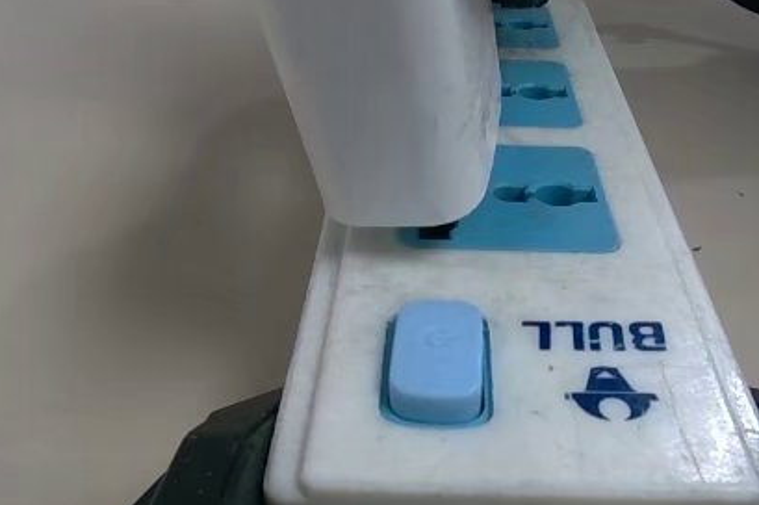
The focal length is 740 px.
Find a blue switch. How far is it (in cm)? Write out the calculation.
Position in the image: (435, 362)
Edge pixels: (385, 363), (487, 363)
Apparent size = 487 − 385 = 102 px
Real size ≈ 1.2 cm
Distance from the camera = focal length × real size ÷ apparent size = 740 × 1.2 ÷ 102 = 8.7 cm
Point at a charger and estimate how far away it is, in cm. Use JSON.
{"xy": [381, 71], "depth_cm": 7.8}
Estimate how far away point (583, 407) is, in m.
0.085
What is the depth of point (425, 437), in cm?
8.2
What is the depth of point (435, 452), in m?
0.080
